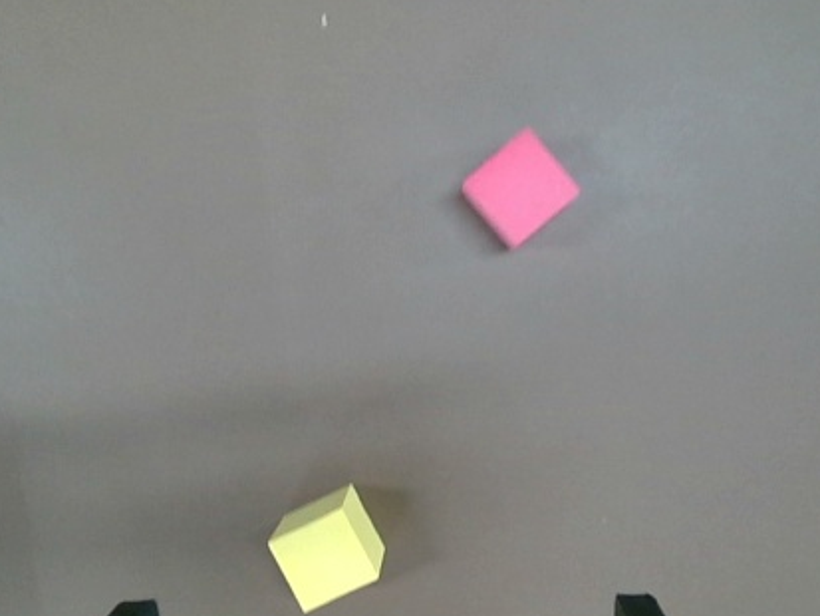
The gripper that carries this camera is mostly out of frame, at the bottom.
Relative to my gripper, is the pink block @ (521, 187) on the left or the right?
Right for the pink block @ (521, 187).
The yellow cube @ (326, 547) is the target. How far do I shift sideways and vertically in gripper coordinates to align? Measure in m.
Shift 0.068 m left and 0.143 m down.
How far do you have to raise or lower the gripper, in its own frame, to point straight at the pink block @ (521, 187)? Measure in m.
The gripper should go 0.115 m up.
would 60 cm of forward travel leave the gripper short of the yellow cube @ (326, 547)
No.
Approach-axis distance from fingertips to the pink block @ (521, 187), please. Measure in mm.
The pink block @ (521, 187) is 386 mm ahead.
